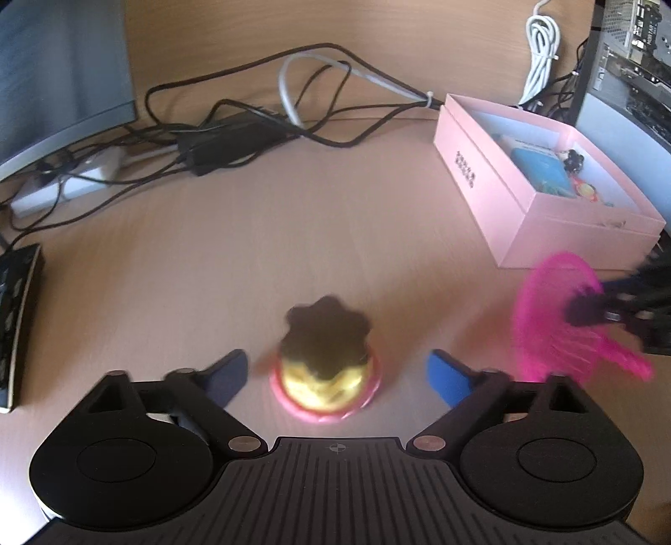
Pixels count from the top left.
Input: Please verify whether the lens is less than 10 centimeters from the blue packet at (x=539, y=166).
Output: no
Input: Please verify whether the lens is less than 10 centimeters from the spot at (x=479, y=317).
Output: no
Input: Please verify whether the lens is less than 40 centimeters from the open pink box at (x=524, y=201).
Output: yes
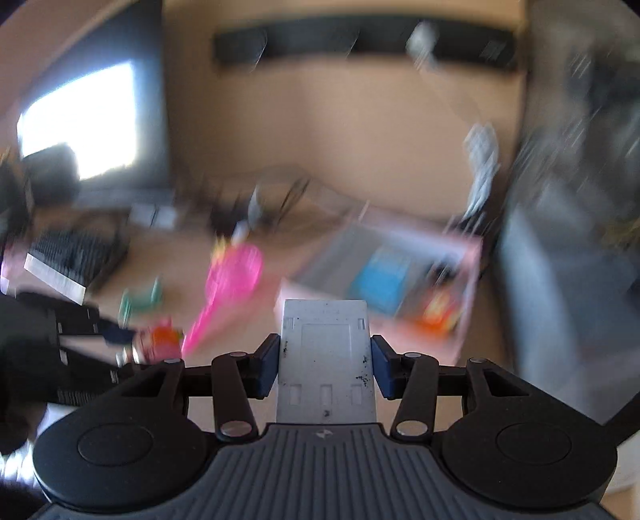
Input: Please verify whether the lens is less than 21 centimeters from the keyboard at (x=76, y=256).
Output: no
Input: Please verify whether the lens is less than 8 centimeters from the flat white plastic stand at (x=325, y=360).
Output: no
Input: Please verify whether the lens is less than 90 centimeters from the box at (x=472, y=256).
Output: yes
